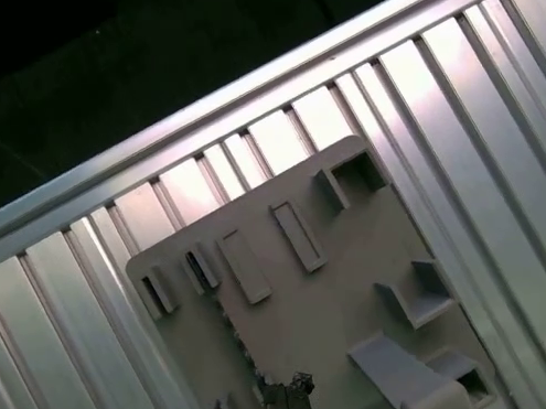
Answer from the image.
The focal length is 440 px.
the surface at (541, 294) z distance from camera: 35 cm
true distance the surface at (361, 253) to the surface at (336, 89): 13 cm
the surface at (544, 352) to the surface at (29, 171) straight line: 114 cm
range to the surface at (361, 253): 34 cm
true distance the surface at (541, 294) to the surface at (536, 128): 13 cm
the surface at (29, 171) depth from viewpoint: 109 cm
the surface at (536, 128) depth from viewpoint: 36 cm
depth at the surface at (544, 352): 34 cm
